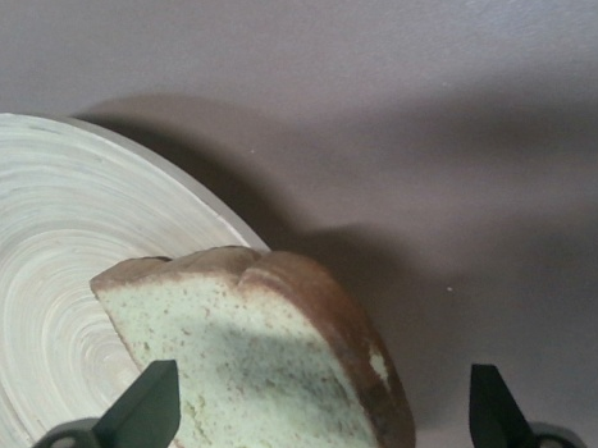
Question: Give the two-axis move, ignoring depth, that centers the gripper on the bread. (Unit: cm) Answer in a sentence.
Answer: You point straight at the bread after moving 1.1 cm to the left and 1.5 cm down.

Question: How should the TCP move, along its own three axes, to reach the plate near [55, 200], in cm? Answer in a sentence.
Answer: The TCP reaches the plate after a tool-frame translation of 13.3 cm to the left, 5.0 cm up and 7.5 cm forward.

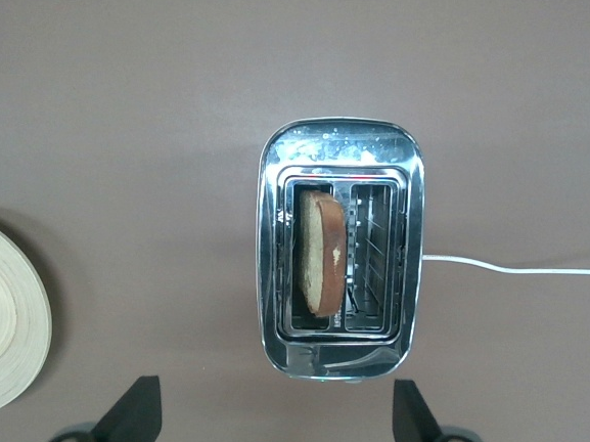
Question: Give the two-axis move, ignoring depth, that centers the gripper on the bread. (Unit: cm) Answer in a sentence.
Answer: You point straight at the bread after moving 2.4 cm to the right and 1.4 cm up.

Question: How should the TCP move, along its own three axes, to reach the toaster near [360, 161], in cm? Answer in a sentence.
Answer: The TCP reaches the toaster after a tool-frame translation of 6.0 cm to the right, 11.1 cm up and 20.1 cm forward.

